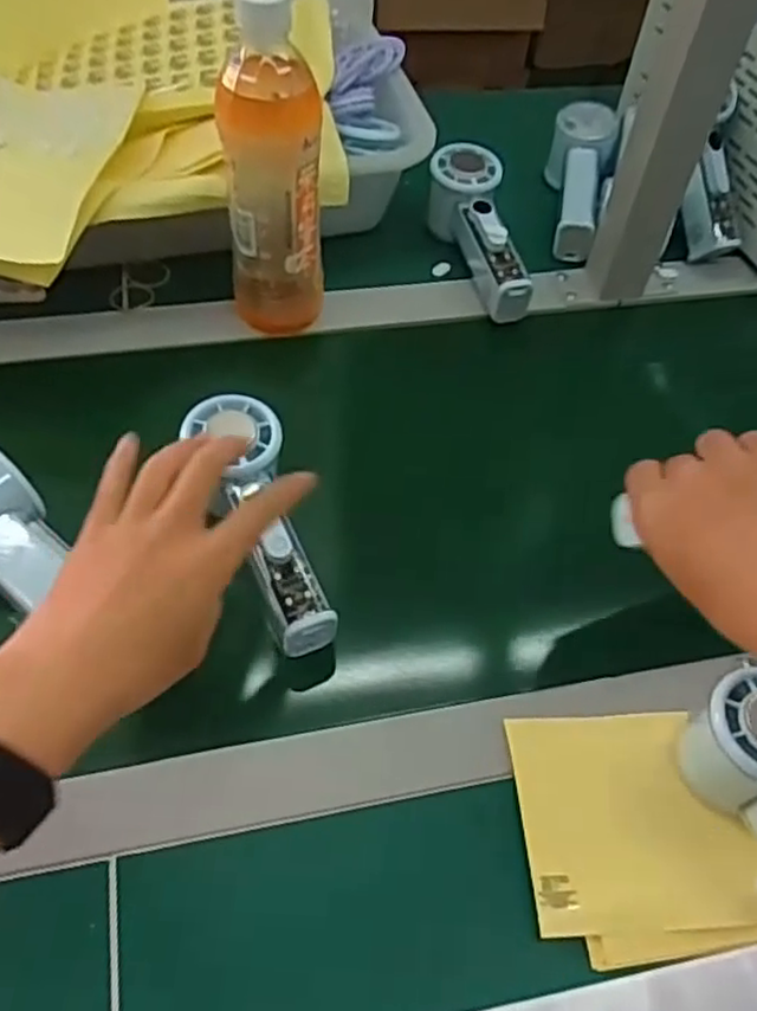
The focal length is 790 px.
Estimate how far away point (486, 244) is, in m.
0.610
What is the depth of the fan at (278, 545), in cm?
45.3
